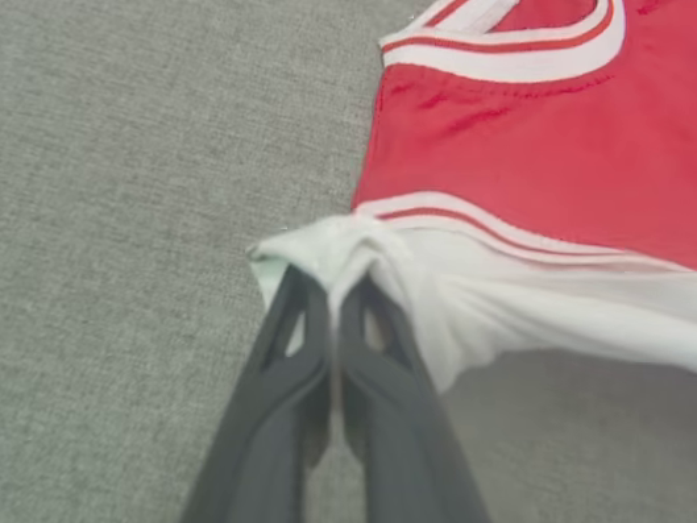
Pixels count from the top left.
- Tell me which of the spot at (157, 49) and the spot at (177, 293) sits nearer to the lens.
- The spot at (177, 293)
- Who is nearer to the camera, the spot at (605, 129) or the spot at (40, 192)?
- The spot at (40, 192)
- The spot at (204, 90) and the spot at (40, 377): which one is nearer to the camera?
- The spot at (40, 377)
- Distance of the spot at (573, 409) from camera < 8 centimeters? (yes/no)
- No
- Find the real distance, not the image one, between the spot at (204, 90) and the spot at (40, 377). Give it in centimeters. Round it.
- About 10 centimeters
